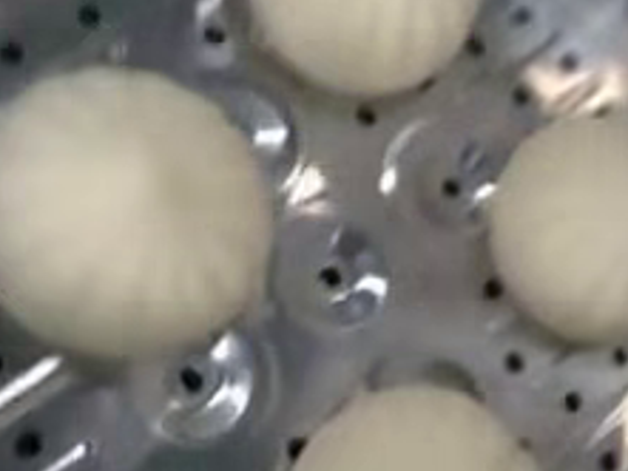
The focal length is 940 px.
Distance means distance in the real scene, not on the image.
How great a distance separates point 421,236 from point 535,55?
0.081 metres

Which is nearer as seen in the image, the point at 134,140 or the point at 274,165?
the point at 134,140

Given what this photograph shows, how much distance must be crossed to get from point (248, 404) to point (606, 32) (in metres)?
0.175

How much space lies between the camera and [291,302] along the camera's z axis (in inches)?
11.31

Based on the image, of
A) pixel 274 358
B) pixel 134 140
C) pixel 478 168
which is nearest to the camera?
pixel 134 140

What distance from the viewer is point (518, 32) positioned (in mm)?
328

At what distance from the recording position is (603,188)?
0.896 feet

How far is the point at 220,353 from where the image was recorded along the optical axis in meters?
0.278

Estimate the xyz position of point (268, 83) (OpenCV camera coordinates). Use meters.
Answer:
(-0.013, -0.047, 0.306)

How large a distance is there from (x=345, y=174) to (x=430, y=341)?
60 mm

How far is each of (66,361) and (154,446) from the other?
33mm

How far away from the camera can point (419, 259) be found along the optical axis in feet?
0.981

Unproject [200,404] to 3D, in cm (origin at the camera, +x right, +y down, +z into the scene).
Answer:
(-3.1, 4.8, 27.3)

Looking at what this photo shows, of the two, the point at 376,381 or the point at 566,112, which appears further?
the point at 566,112

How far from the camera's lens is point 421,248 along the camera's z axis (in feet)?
0.986

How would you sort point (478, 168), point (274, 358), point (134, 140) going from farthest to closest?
point (478, 168), point (274, 358), point (134, 140)

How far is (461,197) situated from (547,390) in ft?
0.227

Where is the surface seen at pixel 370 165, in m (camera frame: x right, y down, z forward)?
(0.019, -0.022, 0.305)

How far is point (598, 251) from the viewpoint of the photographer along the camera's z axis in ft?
0.884

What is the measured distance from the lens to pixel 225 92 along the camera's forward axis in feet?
0.991

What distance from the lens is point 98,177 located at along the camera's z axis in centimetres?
23.5
